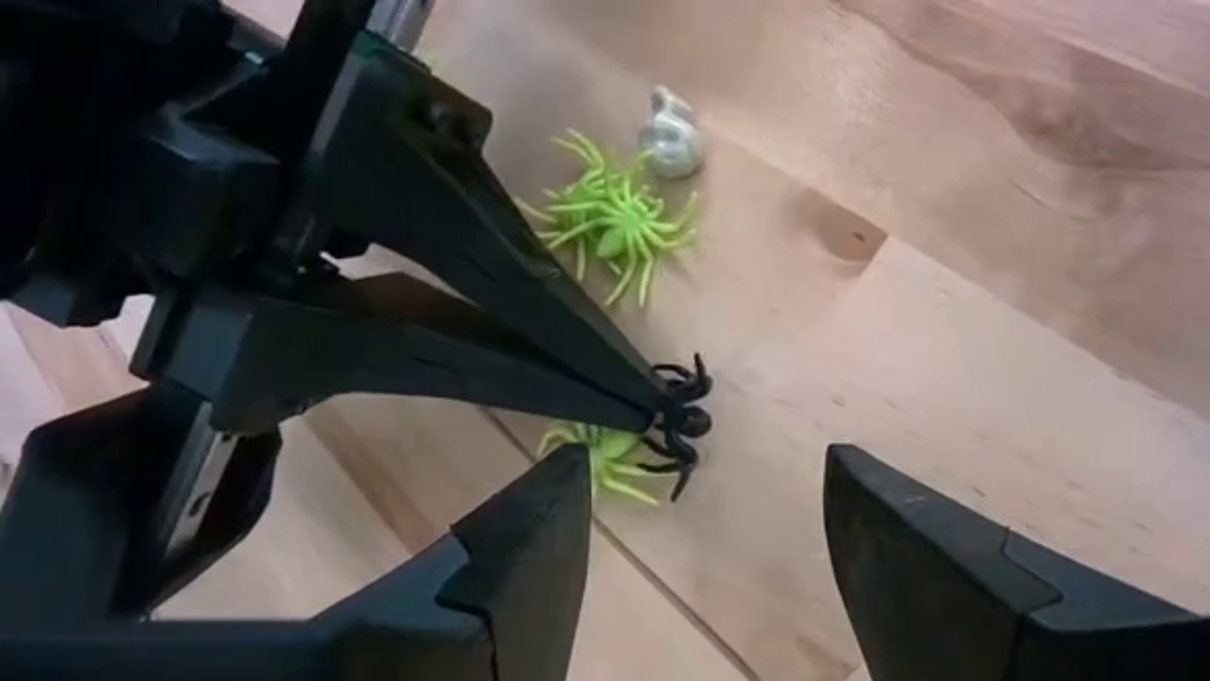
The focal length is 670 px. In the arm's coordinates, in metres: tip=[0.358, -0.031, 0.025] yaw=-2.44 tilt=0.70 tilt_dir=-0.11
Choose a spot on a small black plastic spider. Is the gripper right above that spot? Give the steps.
Small black plastic spider: at (683, 423)
Spot straight below the gripper: (782, 474)
Gap right in the image ~ -0.020 m
Gap up in the image ~ 0.010 m
Image right, in the arm's axes = (cos(yaw), sin(yaw)) = (cos(-2.44), sin(-2.44)) = (-0.764, -0.645)
Image up, in the arm's axes = (-sin(yaw), cos(yaw)) = (0.645, -0.764)
Move = gap right * image right + gap up * image up = -0.020 * (-0.764, -0.645) + 0.010 * (0.645, -0.764) = (0.022, 0.005) m
Goal = tip + move = (0.358, -0.031) + (0.022, 0.005) = (0.380, -0.026) m
Length of the move = sqrt(0.022**2 + 0.005**2) = 0.023 m
Lined up (within 0.02 m)? 0.023 >= 0.02, so no
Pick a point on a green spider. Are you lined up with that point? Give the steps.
Green spider: at (609, 443)
Spot straight below the gripper: (782, 474)
Gap right in the image ~ -0.039 m
Gap up in the image ~ 0.007 m
Image right, in the arm's axes = (cos(yaw), sin(yaw)) = (cos(-2.44), sin(-2.44)) = (-0.764, -0.645)
Image up, in the arm's axes = (-sin(yaw), cos(yaw)) = (0.645, -0.764)
Move = gap right * image right + gap up * image up = -0.039 * (-0.764, -0.645) + 0.007 * (0.645, -0.764) = (0.034, 0.020) m
Goal = tip + move = (0.358, -0.031) + (0.034, 0.020) = (0.392, -0.011) m
Length of the move = sqrt(0.034**2 + 0.020**2) = 0.039 m
Lined up (within 0.02 m)? 0.039 >= 0.02, so no
